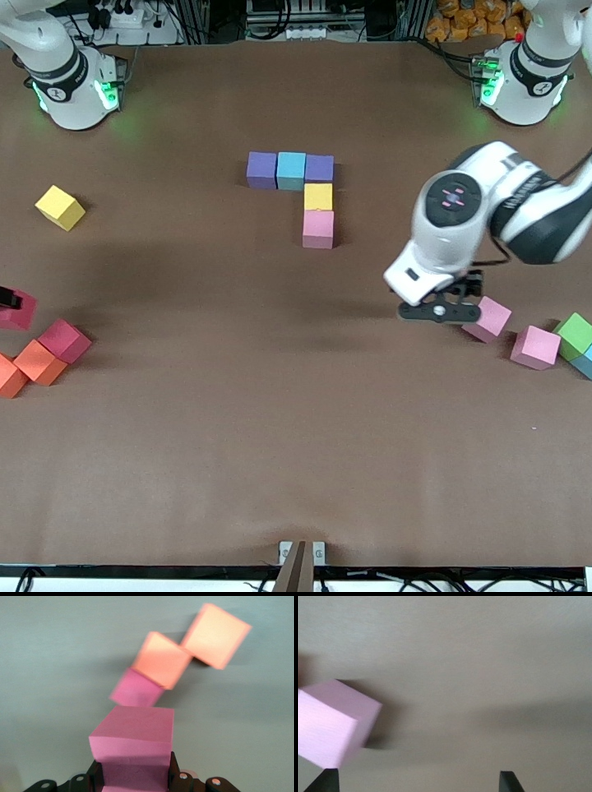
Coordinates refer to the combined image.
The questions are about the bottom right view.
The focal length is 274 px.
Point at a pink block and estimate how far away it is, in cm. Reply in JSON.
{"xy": [330, 722], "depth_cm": 24.3}
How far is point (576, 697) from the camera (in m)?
0.266
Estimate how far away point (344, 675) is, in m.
0.301
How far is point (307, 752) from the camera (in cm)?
25.2
